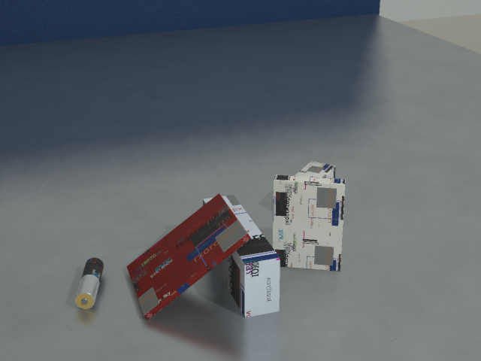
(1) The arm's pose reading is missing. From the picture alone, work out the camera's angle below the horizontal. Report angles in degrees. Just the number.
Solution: 24
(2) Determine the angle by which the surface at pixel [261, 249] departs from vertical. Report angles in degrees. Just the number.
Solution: 90
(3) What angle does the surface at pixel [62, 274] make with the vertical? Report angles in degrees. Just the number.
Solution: 90
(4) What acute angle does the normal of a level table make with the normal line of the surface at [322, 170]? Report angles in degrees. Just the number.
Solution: 1
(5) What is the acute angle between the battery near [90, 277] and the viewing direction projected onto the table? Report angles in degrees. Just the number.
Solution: 2
